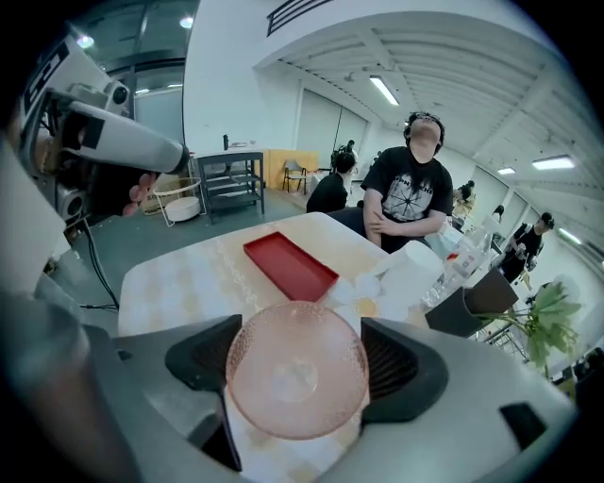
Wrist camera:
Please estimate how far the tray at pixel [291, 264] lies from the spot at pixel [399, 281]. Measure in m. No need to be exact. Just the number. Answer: 0.2
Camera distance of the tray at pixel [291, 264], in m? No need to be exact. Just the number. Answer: 0.3
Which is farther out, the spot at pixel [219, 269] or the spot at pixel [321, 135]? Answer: spot at pixel [321, 135]
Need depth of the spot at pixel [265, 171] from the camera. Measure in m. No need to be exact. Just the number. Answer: 2.8
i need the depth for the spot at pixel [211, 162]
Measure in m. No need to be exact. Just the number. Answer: 1.1
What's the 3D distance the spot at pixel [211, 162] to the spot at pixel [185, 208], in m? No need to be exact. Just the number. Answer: 0.7
